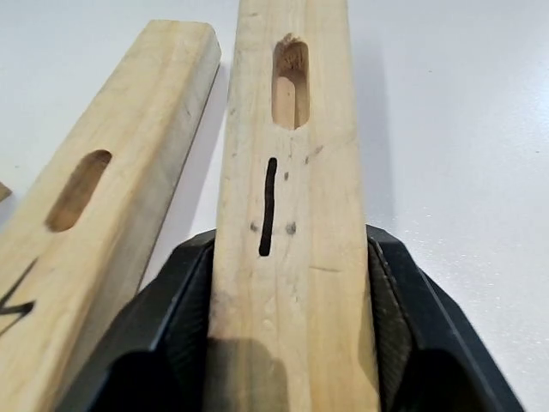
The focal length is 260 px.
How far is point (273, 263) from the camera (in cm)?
7.4
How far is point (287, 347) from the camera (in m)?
0.07
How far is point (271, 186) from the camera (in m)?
0.08
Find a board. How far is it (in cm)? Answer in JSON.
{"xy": [290, 335], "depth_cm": 6.8}
